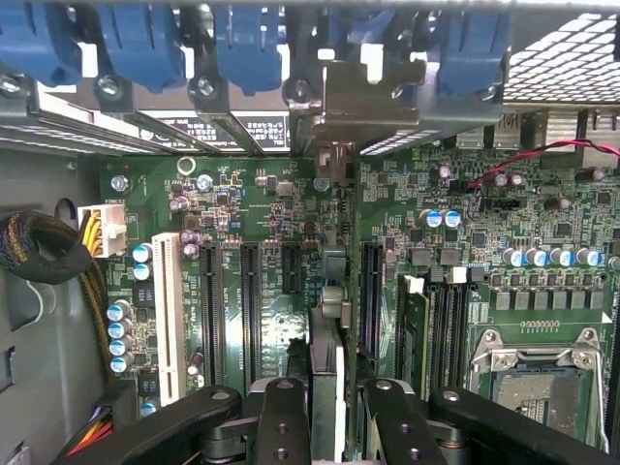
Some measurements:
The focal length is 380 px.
1. What's the straight distance from the green motherboard at 261,203 over to the CPU socket at 543,378?
0.182 m
2. How far away does the green motherboard at 261,203 sit from the point where this was shot?
0.192 m
3. Camera-to-CPU socket at 543,378 range?
0.209 m
4. Check if the spot at 150,394 is closer to camera than the spot at 22,231. True or false?
false
5. I'd like the distance from the camera to the spot at 15,223.
0.131 m
6. Is the spot at 529,273 more than 0.08 m from where the picture was taken? True or false?
true
7. How far into the scene is the spot at 480,147, counting from the camera?
0.178 m
